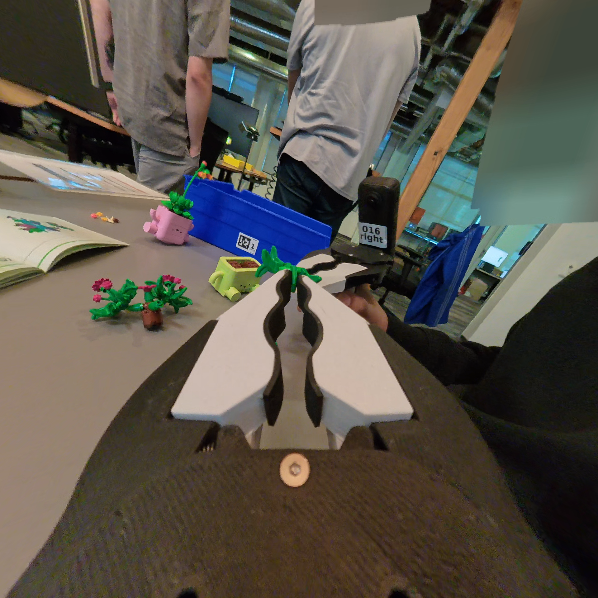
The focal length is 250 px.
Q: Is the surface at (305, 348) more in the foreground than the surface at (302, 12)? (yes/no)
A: Yes
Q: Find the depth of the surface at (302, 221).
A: It's roughly 622 millimeters from the lens.
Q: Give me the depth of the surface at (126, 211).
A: Its depth is about 473 millimeters.
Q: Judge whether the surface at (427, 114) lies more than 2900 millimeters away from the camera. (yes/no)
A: Yes
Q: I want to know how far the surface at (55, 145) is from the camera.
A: Looks like 3375 millimeters.
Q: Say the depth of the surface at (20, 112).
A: Estimated at 3261 millimeters.
